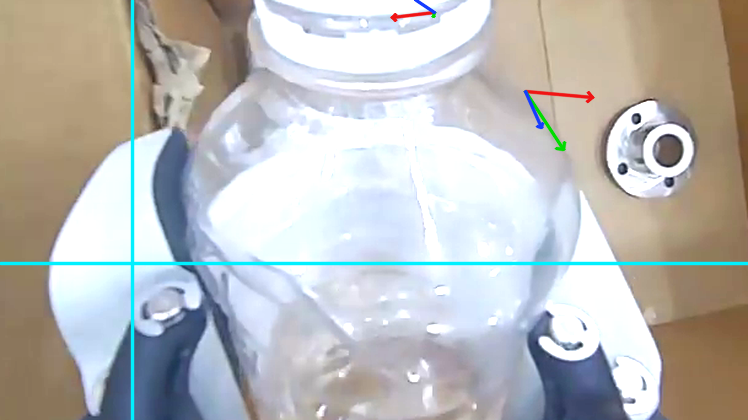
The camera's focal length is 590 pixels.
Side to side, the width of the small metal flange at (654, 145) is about 5.5 cm.
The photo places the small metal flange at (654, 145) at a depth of 34.9 cm.
